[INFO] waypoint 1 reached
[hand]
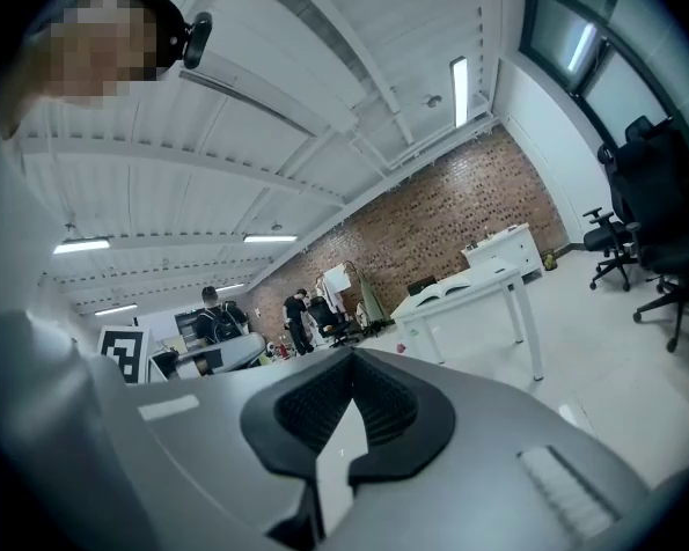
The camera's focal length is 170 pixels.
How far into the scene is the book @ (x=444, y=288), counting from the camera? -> Around 0.92 m
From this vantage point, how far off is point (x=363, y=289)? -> Around 3.14 m
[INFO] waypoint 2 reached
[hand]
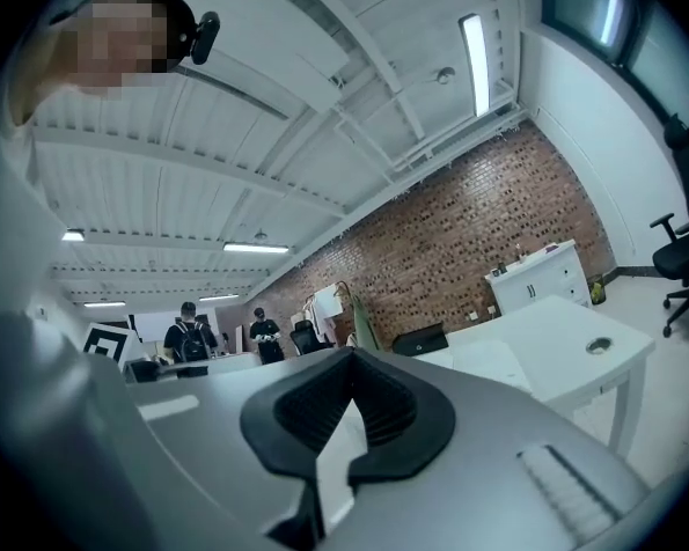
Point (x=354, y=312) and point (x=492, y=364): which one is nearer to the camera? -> Point (x=492, y=364)
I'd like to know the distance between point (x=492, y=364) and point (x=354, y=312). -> Around 2.23 m
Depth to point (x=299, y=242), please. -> Around 3.93 m
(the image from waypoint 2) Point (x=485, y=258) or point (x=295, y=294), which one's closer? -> Point (x=485, y=258)
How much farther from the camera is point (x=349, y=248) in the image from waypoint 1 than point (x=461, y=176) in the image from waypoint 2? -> 1.81 m
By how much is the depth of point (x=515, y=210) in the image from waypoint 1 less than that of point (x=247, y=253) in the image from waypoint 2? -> 1.74 m
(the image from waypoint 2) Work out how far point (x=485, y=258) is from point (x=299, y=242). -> Around 3.57 m
